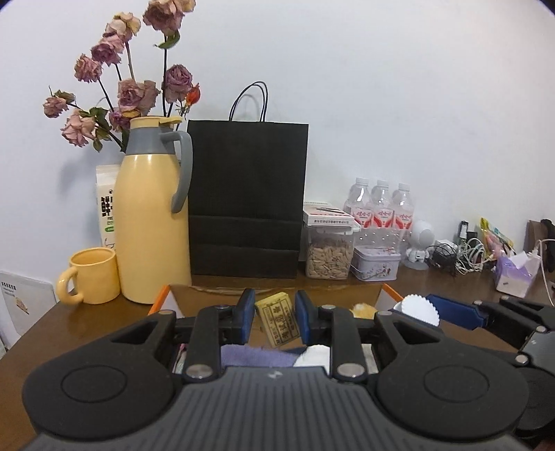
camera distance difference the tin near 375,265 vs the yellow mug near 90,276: 7.9 in
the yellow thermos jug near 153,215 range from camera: 14.5 in
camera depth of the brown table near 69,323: 11.6 in
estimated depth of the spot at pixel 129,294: 15.3 in
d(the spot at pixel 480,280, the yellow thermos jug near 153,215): 31.7 in
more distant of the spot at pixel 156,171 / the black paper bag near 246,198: the black paper bag near 246,198
